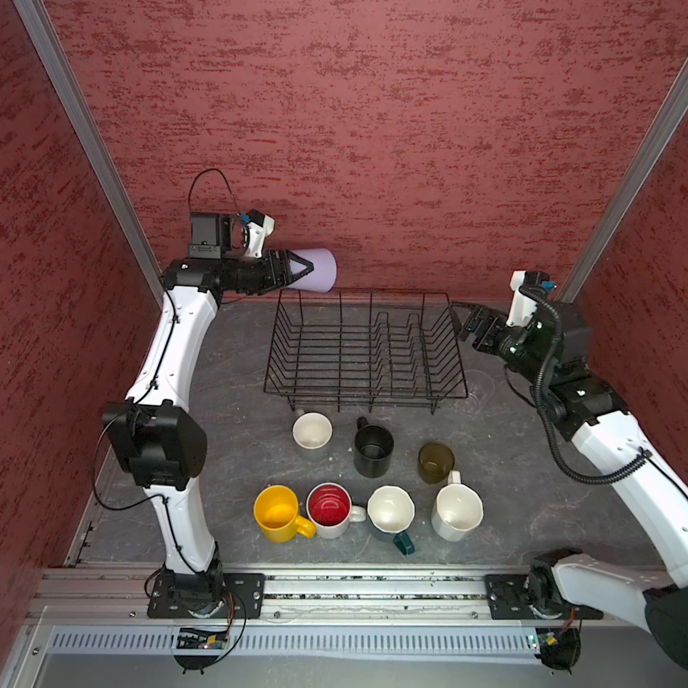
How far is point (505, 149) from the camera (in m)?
0.919
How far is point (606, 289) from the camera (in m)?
1.089
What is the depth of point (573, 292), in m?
1.232
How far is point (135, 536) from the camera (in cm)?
82.1
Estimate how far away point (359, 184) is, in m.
0.977
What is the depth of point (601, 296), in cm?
111.3
